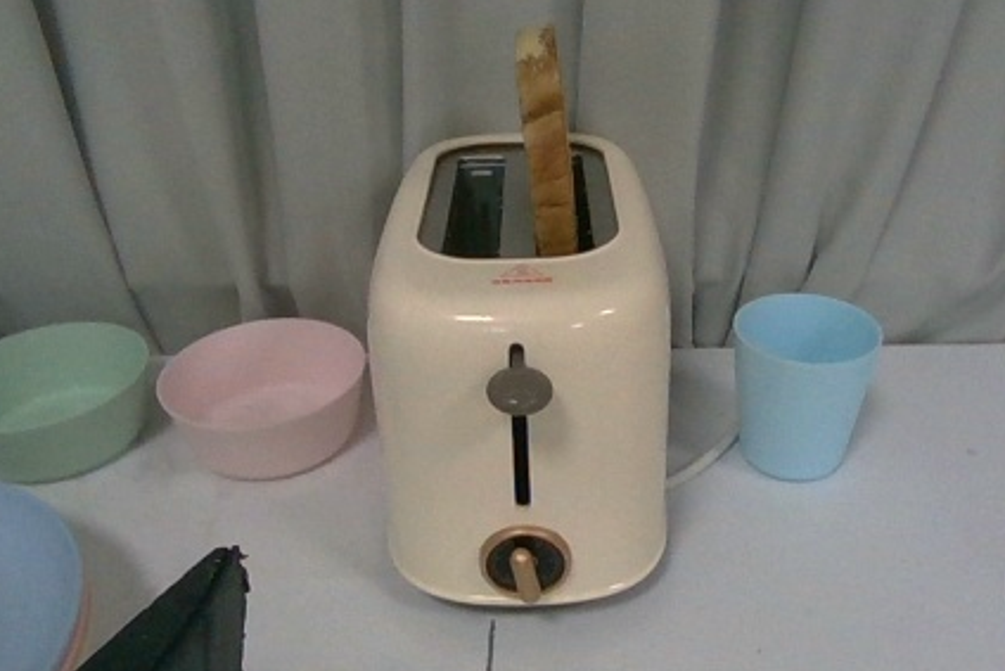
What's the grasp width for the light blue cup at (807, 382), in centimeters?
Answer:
approx. 6.6 centimeters
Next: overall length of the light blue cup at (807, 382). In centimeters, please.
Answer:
approx. 10.4 centimeters
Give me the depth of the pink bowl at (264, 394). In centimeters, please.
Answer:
approx. 59.9 centimeters
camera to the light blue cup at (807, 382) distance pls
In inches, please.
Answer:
approx. 18.8 inches
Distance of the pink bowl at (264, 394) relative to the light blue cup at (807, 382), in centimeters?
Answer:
approx. 33.1 centimeters
